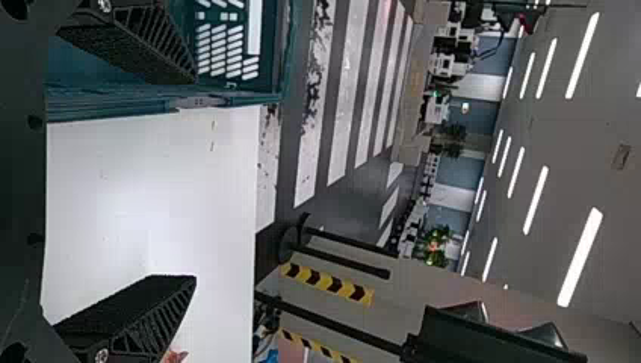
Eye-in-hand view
Prompt: Camera-to-crate wall at (142, 103) range (feet)? Just the number.
Response: 0.8

Prompt: Compare the spot at pixel (448, 26) with the spot at pixel (204, 71): which one is closer to the camera?
Response: spot at pixel (204, 71)

Prompt: In this photo, does the spot at pixel (504, 49) lie less than 20 feet from the point the shot was taken from? (yes/no)
Response: no

Prompt: In this image, which is closer: the spot at pixel (605, 306) or the spot at pixel (582, 204)?
Response: spot at pixel (605, 306)

Prompt: The spot at pixel (298, 82) is it farther from camera than the spot at pixel (516, 108)? (yes/no)
Response: no

Prompt: Work out how far the spot at pixel (605, 306) is from the spot at pixel (582, 204). In feet, please. Just the number.
Response: 4.6

